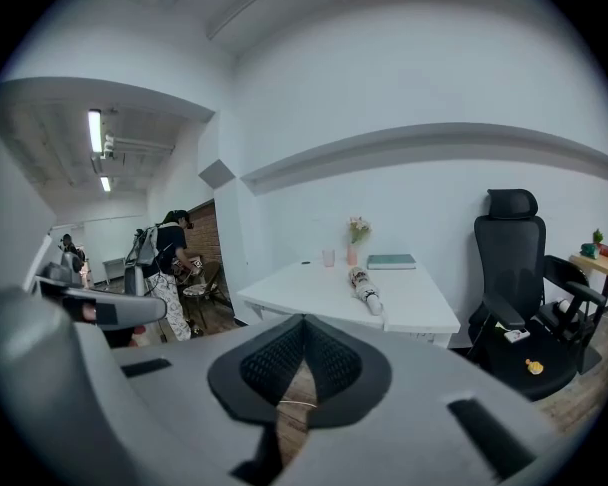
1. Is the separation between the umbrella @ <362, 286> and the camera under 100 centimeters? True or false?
True.
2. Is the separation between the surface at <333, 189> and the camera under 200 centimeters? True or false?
True.
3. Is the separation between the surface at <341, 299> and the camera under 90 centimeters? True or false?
True.
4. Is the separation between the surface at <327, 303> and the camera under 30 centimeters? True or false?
False.
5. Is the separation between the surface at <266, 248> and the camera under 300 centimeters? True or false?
True.
